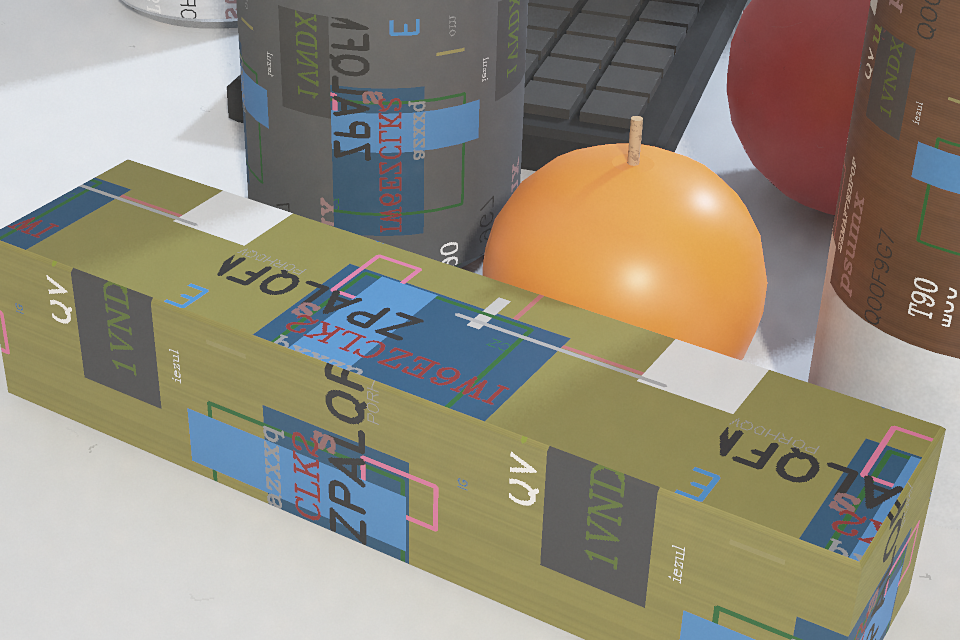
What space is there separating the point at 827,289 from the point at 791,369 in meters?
0.046

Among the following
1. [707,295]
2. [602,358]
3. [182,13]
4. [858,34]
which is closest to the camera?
[602,358]

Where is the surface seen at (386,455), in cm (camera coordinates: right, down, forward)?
(-1.7, 2.5, 29.2)

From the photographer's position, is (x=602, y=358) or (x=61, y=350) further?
(x=61, y=350)

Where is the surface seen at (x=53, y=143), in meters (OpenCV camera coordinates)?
(-0.123, -0.051, 0.454)

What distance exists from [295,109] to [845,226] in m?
0.132

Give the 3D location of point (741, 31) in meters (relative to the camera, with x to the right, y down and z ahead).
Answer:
(0.068, -0.075, 0.411)

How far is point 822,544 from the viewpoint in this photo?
0.819 ft

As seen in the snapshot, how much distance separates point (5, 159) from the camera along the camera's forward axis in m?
0.445

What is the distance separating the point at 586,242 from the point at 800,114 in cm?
10.4

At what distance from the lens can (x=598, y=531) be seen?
0.893 ft

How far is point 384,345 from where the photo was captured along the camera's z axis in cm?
29.5

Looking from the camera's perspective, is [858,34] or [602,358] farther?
[858,34]

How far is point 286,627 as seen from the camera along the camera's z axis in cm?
28.8

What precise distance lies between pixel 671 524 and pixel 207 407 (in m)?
0.101

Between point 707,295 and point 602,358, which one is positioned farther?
point 707,295

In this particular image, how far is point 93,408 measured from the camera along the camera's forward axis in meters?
0.333

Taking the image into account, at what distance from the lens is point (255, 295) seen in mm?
309

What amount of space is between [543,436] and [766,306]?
0.132 m

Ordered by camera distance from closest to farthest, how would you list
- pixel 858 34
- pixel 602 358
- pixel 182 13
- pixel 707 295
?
pixel 602 358 → pixel 707 295 → pixel 858 34 → pixel 182 13

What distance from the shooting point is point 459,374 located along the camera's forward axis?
0.288 metres

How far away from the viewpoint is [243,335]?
0.977 feet

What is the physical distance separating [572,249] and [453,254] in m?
0.077
